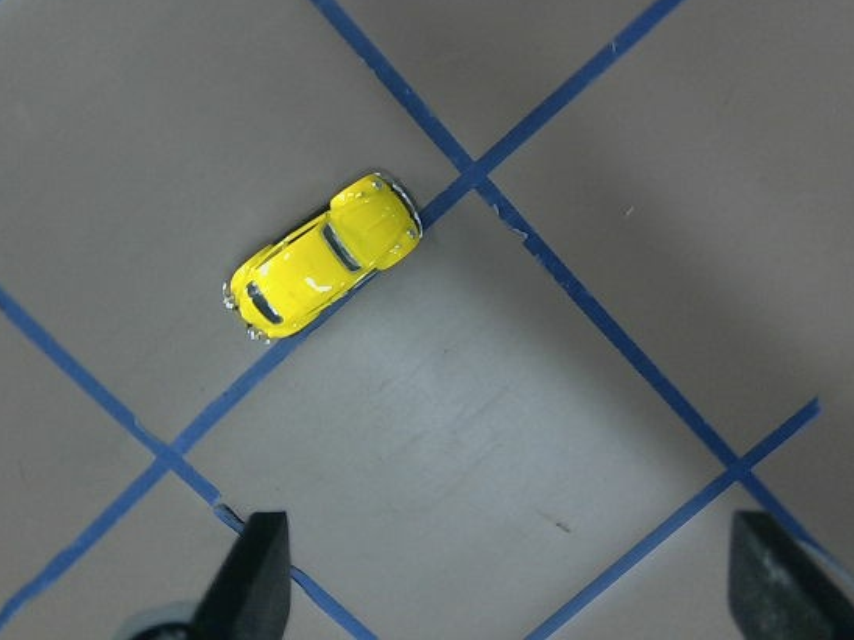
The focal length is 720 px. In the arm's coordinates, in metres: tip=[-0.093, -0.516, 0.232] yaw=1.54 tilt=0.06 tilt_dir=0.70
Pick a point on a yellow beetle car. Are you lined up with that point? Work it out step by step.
Yellow beetle car: pixel (370, 228)
Spot straight below the gripper: (456, 300)
Offset right in the image ≈ -0.044 m
Offset up in the image ≈ 0.047 m
Image right, in the arm's axes = (cos(yaw), sin(yaw)) = (cos(1.54), sin(1.54)) = (0.031, 1.000)
Image up, in the arm's axes = (-sin(yaw), cos(yaw)) = (-1.000, 0.031)
Move = offset right × image right + offset up × image up = -0.044 × (0.031, 1.000) + 0.047 × (-1.000, 0.031) = (-0.048, -0.043) m
Goal = tip + move = (-0.093, -0.516) + (-0.048, -0.043) = (-0.141, -0.559) m
Distance to move = √((-0.048)² + (-0.043)²) = 0.064 m
Lined up (within 0.02 m)? 0.064 ≥ 0.02, so no
